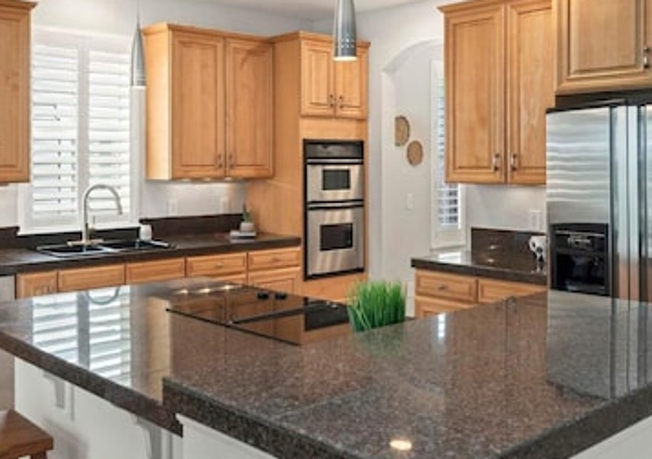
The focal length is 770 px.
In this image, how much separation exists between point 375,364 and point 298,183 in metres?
4.02

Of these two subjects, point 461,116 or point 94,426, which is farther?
point 461,116

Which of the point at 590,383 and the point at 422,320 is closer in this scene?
the point at 590,383

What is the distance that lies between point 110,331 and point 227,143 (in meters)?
3.29

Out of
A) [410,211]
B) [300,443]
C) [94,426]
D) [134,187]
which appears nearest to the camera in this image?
[300,443]

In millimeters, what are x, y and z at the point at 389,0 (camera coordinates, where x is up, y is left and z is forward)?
(1601, -440, 5431)

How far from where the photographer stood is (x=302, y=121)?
5.39m

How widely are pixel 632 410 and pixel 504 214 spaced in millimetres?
3622

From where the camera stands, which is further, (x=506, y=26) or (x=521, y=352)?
(x=506, y=26)

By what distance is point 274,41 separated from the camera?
18.0 feet

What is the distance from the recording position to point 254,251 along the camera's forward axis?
5.07 m

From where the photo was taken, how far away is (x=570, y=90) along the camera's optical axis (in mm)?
3952

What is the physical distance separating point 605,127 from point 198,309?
80.0 inches

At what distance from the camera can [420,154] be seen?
6225 mm

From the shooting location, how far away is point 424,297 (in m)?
4.34

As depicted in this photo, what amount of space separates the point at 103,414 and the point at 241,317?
493mm

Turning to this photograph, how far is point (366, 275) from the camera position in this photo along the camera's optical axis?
5900mm

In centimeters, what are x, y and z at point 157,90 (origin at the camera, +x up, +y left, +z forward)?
(93, 112, 500)

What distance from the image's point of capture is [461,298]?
4.18m

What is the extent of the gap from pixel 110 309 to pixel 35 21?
2.75 metres

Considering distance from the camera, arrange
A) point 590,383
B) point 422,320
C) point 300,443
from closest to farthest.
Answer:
point 300,443 → point 590,383 → point 422,320

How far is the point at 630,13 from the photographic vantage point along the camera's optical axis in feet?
12.2

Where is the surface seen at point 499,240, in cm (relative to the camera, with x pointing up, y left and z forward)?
(-6, -103, 484)
